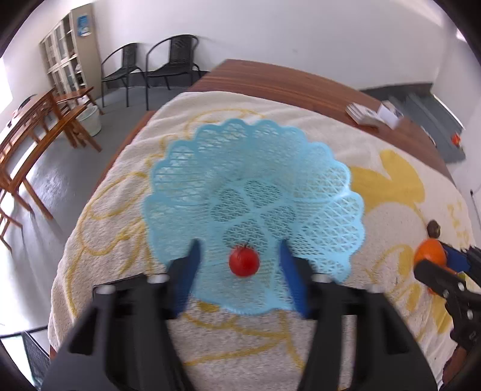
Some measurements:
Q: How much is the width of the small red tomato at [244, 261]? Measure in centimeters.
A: 2.7
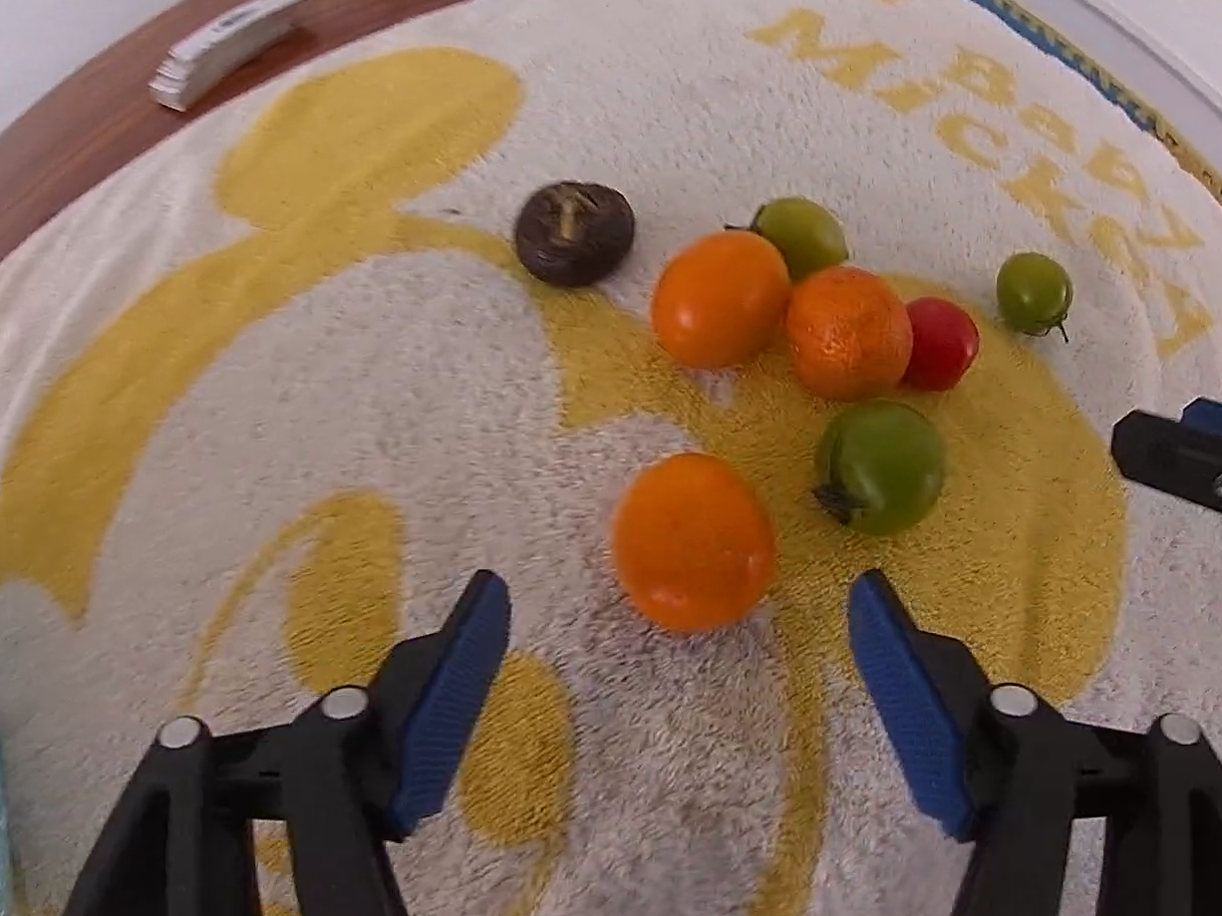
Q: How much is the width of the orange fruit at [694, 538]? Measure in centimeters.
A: 3.6
